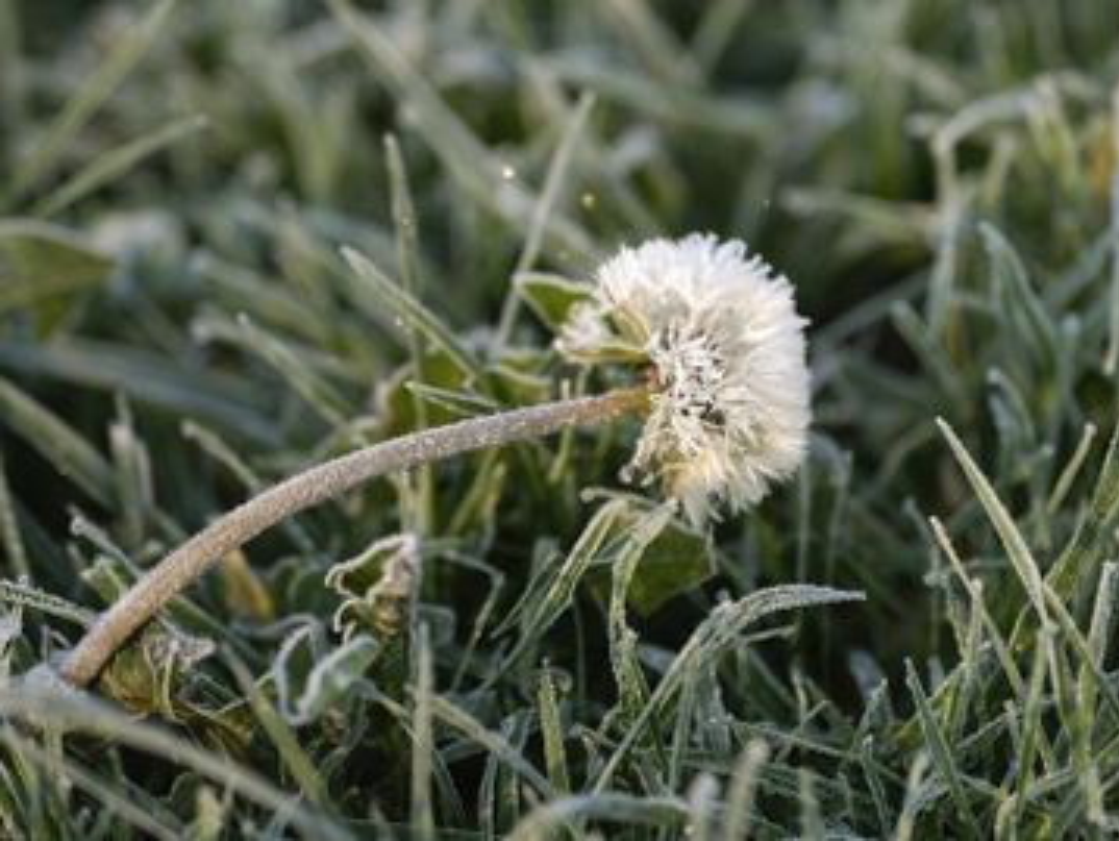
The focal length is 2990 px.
<question>How long does the bent stem near x=311, y=495 measure from end to end? Use a full sentence.</question>
<answer>Lengthwise, the bent stem near x=311, y=495 comes in at around 79 millimetres.</answer>
<question>At what distance from the camera does the bent stem near x=311, y=495 appear? Use a full sentence.</question>
<answer>The distance between the lens and the bent stem near x=311, y=495 is 365 millimetres.</answer>
